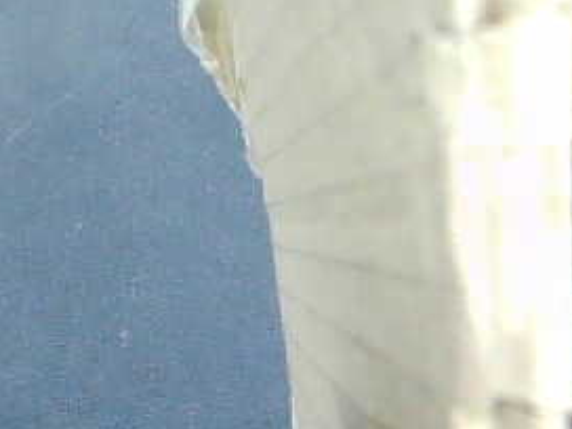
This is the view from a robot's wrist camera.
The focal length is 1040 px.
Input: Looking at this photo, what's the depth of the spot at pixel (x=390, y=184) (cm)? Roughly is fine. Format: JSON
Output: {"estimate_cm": 9}
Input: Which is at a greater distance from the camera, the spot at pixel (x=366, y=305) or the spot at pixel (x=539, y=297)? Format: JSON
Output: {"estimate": "spot at pixel (x=366, y=305)"}
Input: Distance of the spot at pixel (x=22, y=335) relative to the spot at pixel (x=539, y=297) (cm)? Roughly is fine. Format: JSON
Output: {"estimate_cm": 51}
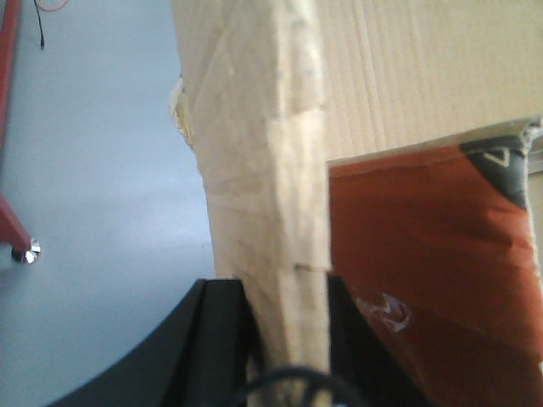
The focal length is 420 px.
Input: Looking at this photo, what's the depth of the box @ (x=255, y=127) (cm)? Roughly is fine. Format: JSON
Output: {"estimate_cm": 10}
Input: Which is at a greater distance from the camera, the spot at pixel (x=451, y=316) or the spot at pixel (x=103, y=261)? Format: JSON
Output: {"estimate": "spot at pixel (x=103, y=261)"}
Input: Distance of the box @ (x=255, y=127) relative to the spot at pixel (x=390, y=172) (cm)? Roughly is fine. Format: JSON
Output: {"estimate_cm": 9}
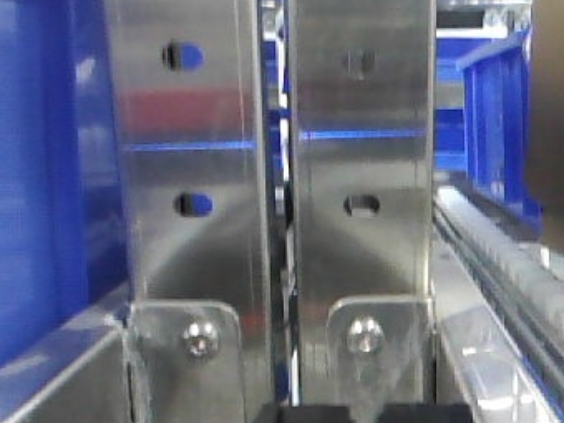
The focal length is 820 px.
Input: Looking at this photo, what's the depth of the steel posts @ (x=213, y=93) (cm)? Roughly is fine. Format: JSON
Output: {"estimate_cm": 26}
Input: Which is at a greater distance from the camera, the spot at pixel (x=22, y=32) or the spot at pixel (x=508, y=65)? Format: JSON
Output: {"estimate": "spot at pixel (x=508, y=65)"}
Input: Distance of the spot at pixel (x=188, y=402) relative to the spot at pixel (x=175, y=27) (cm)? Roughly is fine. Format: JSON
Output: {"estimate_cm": 13}
